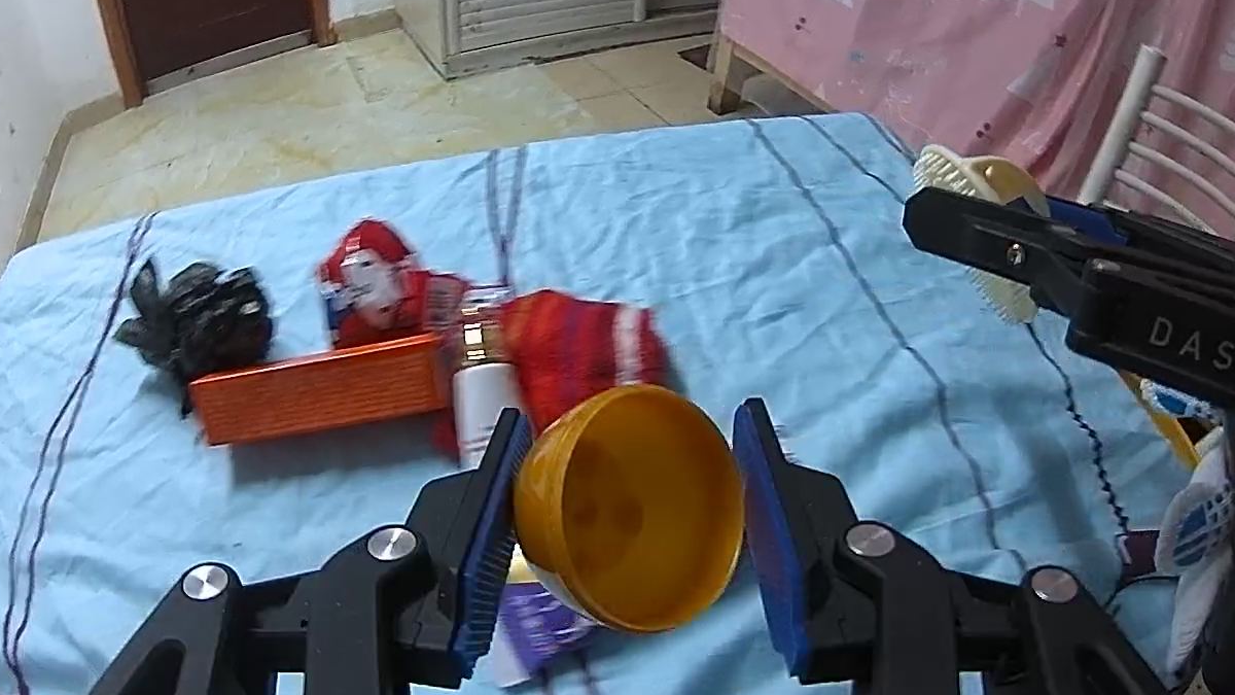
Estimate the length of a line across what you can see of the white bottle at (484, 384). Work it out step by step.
Real size ≈ 2.1 cm
Edge pixels: (453, 387), (516, 382)
Size in the image = sqrt((516 - 453)^2 + (387 - 382)^2) = 63 px
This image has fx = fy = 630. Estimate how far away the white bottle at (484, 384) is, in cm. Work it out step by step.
Depth = focal length * real size / size in the image = 630 * 2.1 / 63 = 21.0 cm
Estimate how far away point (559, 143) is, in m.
0.350
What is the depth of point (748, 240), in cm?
30.5
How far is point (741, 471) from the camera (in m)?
0.107
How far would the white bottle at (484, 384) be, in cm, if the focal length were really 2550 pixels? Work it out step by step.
Depth = focal length * real size / size in the image = 2550 * 2.1 / 63 = 85.0 cm
